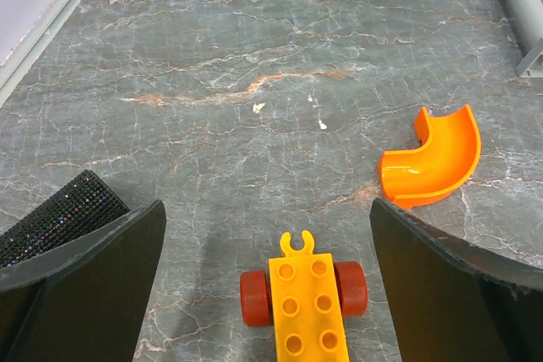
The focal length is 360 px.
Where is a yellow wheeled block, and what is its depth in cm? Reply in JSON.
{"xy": [309, 300], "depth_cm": 16.7}
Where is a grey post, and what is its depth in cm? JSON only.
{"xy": [532, 23], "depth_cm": 26.5}
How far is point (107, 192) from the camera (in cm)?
18.9
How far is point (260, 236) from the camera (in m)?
0.212
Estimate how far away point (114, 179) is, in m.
0.230
